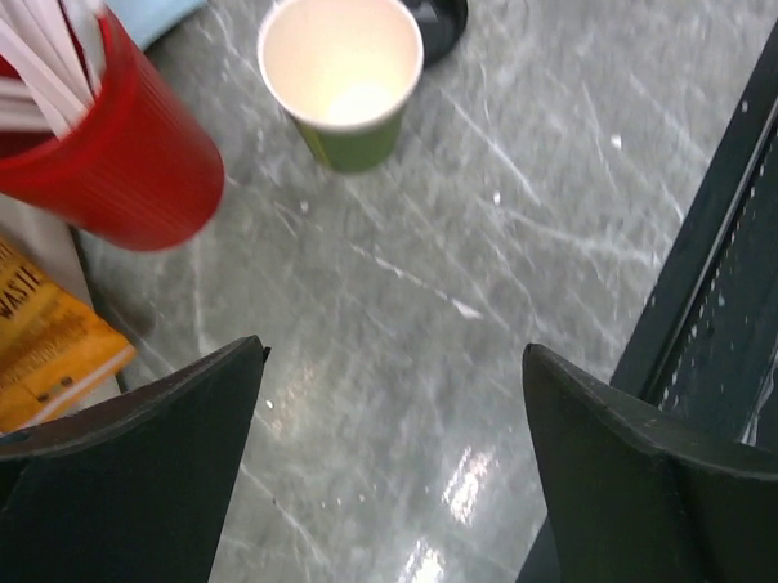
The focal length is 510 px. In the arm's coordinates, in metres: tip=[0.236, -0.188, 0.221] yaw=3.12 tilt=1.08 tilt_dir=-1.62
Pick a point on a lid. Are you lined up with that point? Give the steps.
Lid: pixel (436, 4)
Spot straight below the gripper: (392, 378)
Gap right in the image ≈ 0.030 m
Gap up in the image ≈ 0.289 m
Image right, in the arm's axes = (cos(yaw), sin(yaw)) = (cos(3.12), sin(3.12)) = (-1.000, 0.022)
Image up, in the arm's axes = (-sin(yaw), cos(yaw)) = (-0.022, -1.000)
Move = gap right × image right + gap up × image up = 0.030 × (-1.000, 0.022) + 0.289 × (-0.022, -1.000) = (-0.036, -0.288) m
Target = tip + move = (0.236, -0.188) + (-0.036, -0.288) = (0.200, -0.476) m
Length of the move = √((-0.036)² + (-0.288)²) = 0.290 m
Lined up (within 0.02 m)? 0.290 ≥ 0.02, so no
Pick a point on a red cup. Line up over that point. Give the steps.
Red cup: pixel (133, 175)
Spot straight below the gripper: (392, 378)
Gap right in the image ≈ -0.141 m
Gap up in the image ≈ 0.102 m
Image right, in the arm's axes = (cos(yaw), sin(yaw)) = (cos(3.12), sin(3.12)) = (-1.000, 0.022)
Image up, in the arm's axes = (-sin(yaw), cos(yaw)) = (-0.022, -1.000)
Move = gap right × image right + gap up × image up = -0.141 × (-1.000, 0.022) + 0.102 × (-0.022, -1.000) = (0.139, -0.105) m
Target = tip + move = (0.236, -0.188) + (0.139, -0.105) = (0.375, -0.293) m
Length of the move = √(0.139² + (-0.105)²) = 0.174 m
Lined up before the move (within 0.02 m)? 0.174 ≥ 0.02, so no
